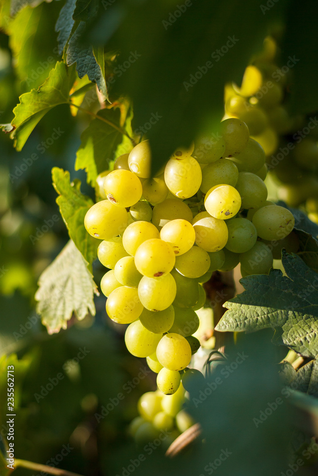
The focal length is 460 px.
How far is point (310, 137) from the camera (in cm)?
29.5
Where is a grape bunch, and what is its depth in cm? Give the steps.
Position in the image: (181, 238)
Edges: (130, 352), (237, 118)
Size in pixels = sqrt((237 - 130)^2 + (352 - 118)^2) = 257 px
Actual size: about 11.0 cm
Distance from the camera = focal length * actual size / size in pixels = 460 * 11.0 / 257 = 19.7 cm
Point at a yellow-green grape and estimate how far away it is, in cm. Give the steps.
Position in the image: (105, 220)
Edges: (84, 223), (127, 217)
Size in pixels = sqrt((127 - 84)^2 + (223 - 217)^2) = 43 px
Actual size: about 1.9 cm
Distance from the camera = focal length * actual size / size in pixels = 460 * 1.9 / 43 = 20.3 cm
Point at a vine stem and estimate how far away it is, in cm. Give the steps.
Position in the image: (106, 122)
Edges: (70, 103), (136, 144)
Size in pixels = sqrt((136 - 70)^2 + (144 - 103)^2) = 78 px
Actual size: about 4.1 cm
Distance from the camera = focal length * actual size / size in pixels = 460 * 4.1 / 78 = 24.2 cm
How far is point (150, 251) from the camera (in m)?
0.177
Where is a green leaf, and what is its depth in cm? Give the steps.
Position in the image: (75, 213)
Edges: (56, 167), (91, 268)
Size in pixels = sqrt((91 - 56)^2 + (268 - 167)^2) = 107 px
Actual size: about 5.6 cm
Distance from the camera = focal length * actual size / size in pixels = 460 * 5.6 / 107 = 24.1 cm
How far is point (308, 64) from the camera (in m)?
0.186
